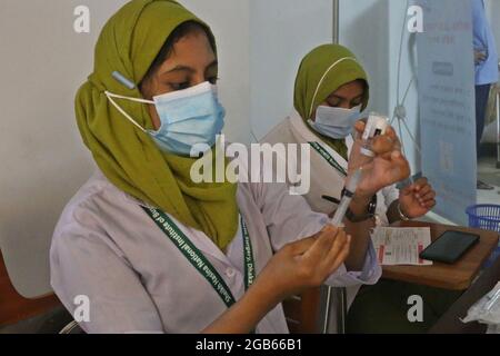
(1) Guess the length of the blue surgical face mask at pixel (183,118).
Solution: It's about 0.18 metres long.
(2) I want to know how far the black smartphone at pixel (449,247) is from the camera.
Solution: The depth is 1.59 metres.
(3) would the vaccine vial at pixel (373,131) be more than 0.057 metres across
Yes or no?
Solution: No.
